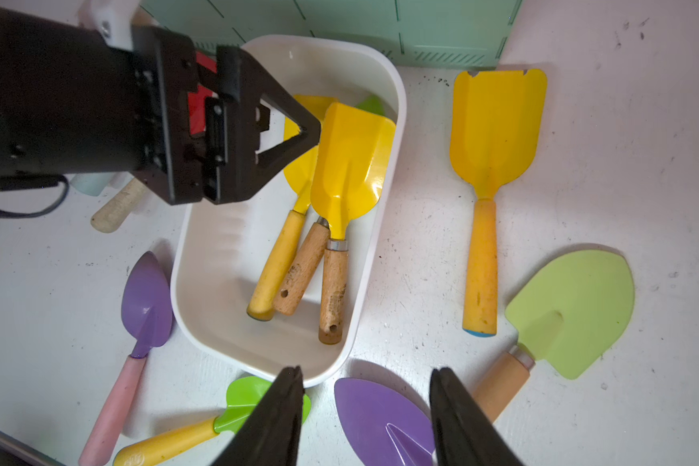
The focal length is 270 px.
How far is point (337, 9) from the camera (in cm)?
21.8
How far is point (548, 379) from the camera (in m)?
0.227
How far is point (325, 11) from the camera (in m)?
0.221
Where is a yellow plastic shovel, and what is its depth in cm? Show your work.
Location: (501, 98)
Opposite edges: (482, 336), (501, 71)
Apparent span = sqrt((501 - 482)^2 + (336 - 71)^2) = 266 px
Actual span ≈ 20.8 cm
Distance = focal length * actual span / apparent span = 270 * 20.8 / 266 = 21.1 cm
